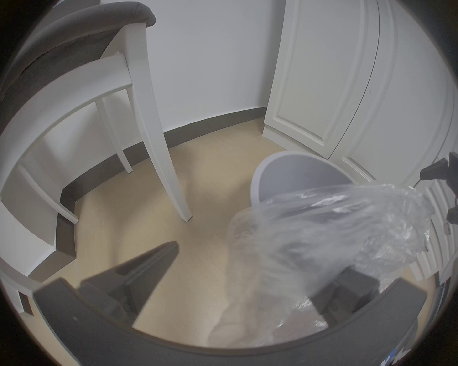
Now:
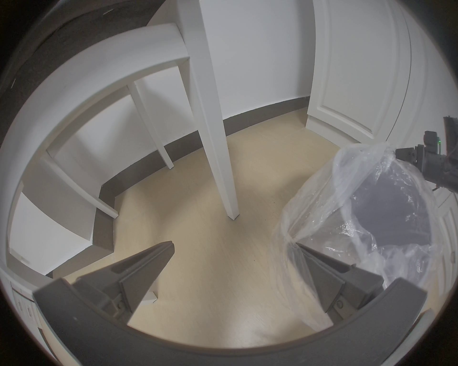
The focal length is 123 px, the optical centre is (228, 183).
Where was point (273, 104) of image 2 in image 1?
[233, 113]
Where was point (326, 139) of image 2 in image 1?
[280, 147]
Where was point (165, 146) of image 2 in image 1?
[124, 151]
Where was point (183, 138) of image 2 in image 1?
[142, 143]
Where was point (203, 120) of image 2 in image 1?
[145, 136]
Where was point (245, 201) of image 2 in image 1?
[198, 204]
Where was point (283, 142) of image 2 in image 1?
[239, 149]
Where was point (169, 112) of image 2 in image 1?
[130, 116]
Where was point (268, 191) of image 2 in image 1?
[220, 195]
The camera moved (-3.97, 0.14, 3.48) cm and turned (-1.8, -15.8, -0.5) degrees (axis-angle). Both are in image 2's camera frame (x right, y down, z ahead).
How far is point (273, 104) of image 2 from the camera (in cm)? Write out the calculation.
Same point in image 1: (233, 113)
Lens distortion: too large to triangulate
Estimated depth ≈ 64.4 cm
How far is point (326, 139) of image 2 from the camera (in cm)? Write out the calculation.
Same point in image 1: (280, 147)
Lens distortion: too large to triangulate
Estimated depth ≈ 52.2 cm
